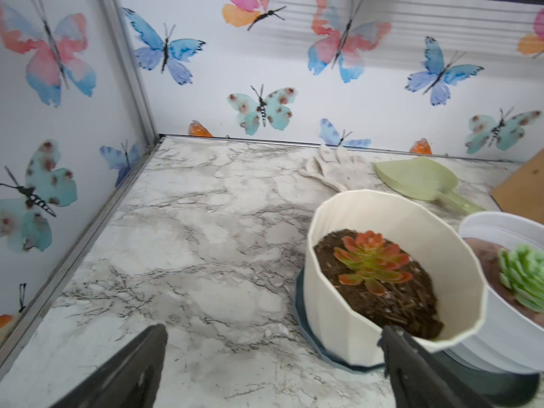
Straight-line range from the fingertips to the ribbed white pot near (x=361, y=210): 0.191m.
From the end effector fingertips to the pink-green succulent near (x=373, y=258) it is 0.141m.
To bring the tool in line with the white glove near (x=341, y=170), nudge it right.
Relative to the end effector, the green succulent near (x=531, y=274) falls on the right.
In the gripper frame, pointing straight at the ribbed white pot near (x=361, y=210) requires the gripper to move down.
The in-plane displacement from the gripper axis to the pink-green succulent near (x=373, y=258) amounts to 0.089m to the right and 0.042m down.
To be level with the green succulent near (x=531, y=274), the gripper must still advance 0.088m.
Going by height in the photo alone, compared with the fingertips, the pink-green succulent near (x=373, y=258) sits higher.
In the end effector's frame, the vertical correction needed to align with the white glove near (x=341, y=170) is 0.057m down.
